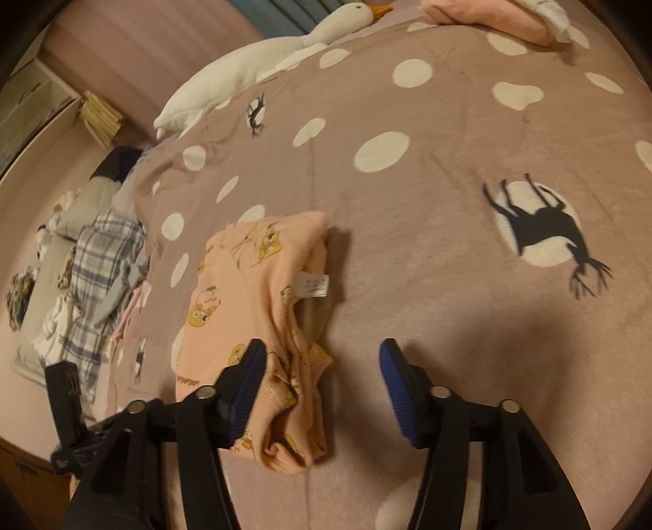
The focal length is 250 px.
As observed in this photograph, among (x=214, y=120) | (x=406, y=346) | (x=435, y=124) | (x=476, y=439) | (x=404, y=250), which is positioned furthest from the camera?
(x=214, y=120)

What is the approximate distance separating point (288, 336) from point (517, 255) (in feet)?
0.482

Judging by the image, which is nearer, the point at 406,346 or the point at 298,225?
the point at 406,346

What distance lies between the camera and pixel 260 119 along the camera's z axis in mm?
430

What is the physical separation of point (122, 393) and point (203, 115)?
71.1 centimetres

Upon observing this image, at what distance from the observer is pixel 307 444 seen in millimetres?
121

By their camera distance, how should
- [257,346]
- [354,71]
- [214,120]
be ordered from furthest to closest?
[214,120] → [354,71] → [257,346]

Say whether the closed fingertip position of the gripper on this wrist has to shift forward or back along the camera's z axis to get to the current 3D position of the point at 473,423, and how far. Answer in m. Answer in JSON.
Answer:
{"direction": "back", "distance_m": 0.068}

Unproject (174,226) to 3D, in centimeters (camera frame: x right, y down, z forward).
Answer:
(-36.5, -12.9, 51.9)

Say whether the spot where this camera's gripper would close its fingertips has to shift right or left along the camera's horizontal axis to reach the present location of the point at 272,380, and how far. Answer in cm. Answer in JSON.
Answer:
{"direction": "left", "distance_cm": 3.0}

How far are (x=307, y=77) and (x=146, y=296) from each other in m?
0.586

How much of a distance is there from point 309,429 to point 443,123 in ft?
0.960

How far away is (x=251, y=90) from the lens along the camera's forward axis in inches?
17.64

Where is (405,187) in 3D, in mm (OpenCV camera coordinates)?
(68, -77, 194)

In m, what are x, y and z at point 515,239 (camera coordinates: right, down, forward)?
(0.118, -0.025, 0.122)

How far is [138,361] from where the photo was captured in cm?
36.8

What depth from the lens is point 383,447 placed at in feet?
0.379

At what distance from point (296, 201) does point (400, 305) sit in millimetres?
184

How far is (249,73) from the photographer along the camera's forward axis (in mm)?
477

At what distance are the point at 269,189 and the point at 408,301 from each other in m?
0.271

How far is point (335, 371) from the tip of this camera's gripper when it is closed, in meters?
0.037

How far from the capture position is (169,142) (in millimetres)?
877

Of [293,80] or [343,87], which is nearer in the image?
[343,87]

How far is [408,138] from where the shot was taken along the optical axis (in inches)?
8.77

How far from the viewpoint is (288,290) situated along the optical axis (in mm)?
149

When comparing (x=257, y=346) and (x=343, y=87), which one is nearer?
(x=257, y=346)

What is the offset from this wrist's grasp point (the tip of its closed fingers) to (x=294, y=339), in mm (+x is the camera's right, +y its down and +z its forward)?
(-19, -1, 14)
